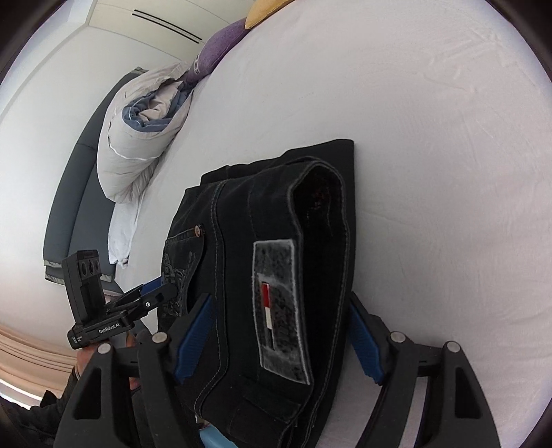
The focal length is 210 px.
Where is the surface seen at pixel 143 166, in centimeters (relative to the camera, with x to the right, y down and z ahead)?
(-55.5, -29.6, 71.7)

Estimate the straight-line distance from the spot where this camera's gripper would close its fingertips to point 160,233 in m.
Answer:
0.385

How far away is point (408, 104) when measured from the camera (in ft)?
0.329

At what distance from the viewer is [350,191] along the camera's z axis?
4.74 inches

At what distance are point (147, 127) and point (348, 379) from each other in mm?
810

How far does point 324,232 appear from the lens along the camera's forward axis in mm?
113

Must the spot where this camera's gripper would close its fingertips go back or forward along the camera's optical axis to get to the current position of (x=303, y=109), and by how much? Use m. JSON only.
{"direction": "forward", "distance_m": 0.048}

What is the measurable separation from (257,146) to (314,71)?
11.6 cm

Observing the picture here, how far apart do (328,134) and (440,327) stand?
148 millimetres

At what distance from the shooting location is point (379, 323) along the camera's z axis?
0.266ft

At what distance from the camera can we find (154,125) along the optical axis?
22.50 inches

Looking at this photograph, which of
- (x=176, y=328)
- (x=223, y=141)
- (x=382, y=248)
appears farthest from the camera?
(x=223, y=141)

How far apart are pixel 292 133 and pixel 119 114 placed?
77.2 cm

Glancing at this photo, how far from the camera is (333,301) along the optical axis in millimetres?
101

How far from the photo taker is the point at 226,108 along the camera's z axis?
1.122 feet

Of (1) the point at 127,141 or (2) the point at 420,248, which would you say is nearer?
(2) the point at 420,248

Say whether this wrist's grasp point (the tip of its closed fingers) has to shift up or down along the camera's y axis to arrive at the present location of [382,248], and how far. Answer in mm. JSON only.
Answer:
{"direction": "up", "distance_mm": 31}

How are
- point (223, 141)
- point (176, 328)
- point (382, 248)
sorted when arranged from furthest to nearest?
point (223, 141)
point (382, 248)
point (176, 328)

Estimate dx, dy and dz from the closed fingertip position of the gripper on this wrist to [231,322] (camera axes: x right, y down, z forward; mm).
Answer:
(-36, 27, 19)

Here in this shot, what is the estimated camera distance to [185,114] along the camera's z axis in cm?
69.0

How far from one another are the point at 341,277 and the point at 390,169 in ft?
0.223

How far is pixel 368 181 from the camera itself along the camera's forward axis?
0.376ft

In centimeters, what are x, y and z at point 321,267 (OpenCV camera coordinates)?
(2.3, 1.6, 11.0)

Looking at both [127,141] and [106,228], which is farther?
[106,228]

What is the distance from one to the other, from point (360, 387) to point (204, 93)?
0.839 metres

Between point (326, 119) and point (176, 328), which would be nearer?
point (176, 328)

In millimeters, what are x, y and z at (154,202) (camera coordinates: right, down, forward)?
(-390, -112, 583)
